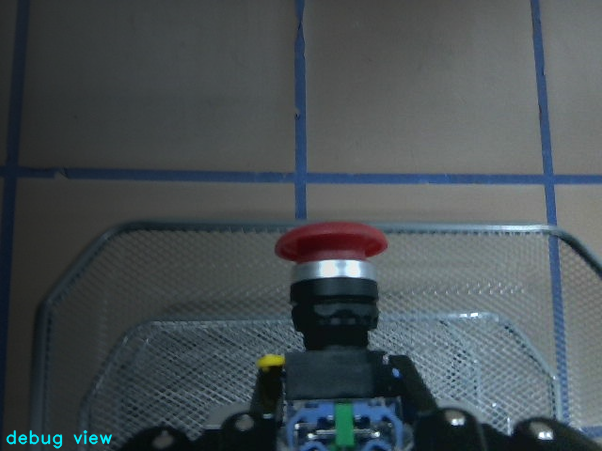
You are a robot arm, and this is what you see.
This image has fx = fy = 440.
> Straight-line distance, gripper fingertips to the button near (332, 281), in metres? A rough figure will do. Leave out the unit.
0.04
